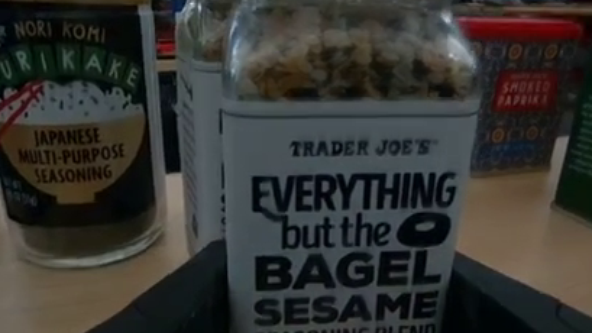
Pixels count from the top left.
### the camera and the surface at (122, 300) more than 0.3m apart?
no

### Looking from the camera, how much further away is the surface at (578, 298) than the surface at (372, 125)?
0.079m

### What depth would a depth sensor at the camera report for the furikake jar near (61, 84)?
0.140m

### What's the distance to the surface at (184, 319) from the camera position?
0.070m

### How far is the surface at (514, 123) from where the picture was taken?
0.255m

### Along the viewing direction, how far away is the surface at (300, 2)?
0.074m

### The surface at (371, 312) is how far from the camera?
0.086m

